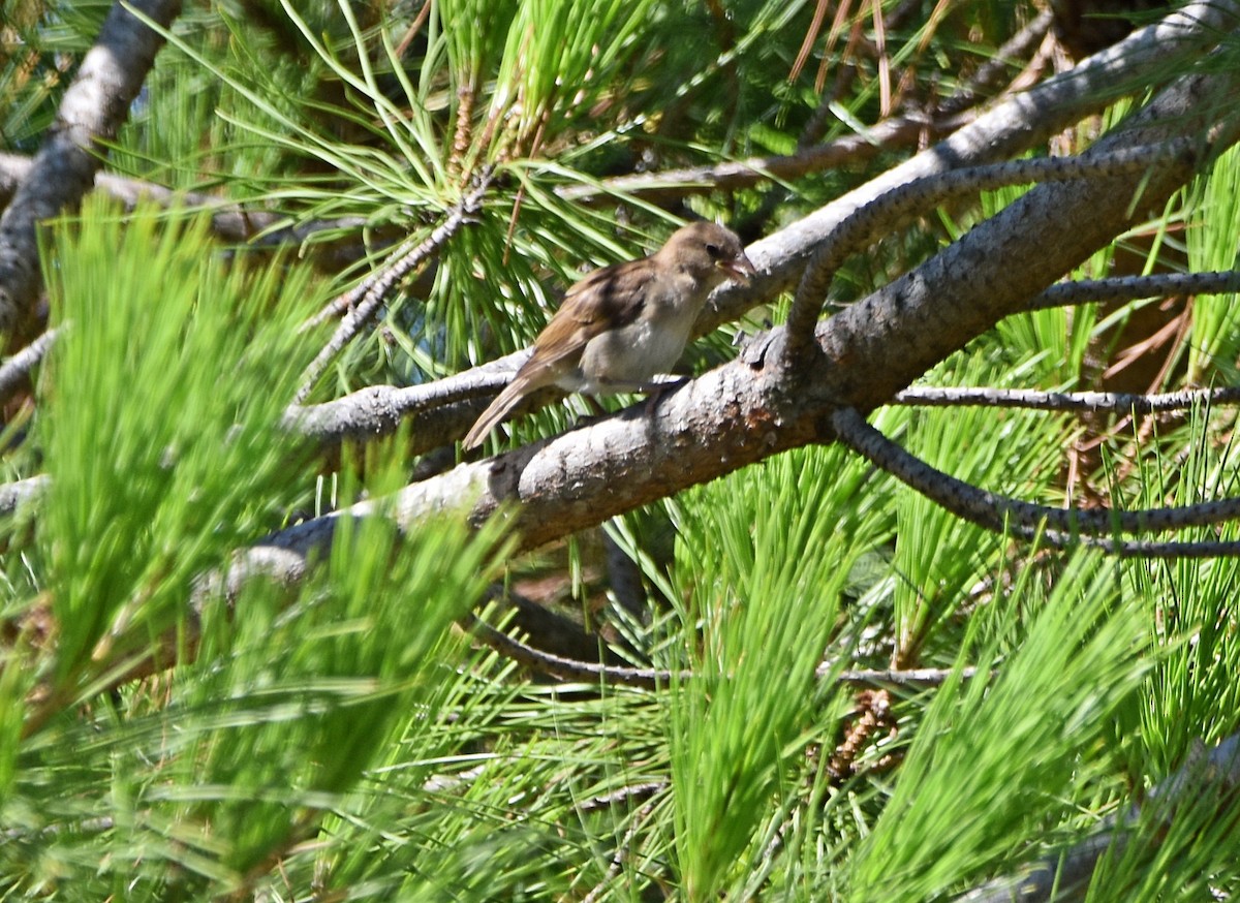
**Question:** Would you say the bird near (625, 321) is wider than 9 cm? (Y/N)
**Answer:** N

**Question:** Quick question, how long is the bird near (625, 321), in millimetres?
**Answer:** 140

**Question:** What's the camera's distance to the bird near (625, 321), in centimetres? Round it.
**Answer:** 86

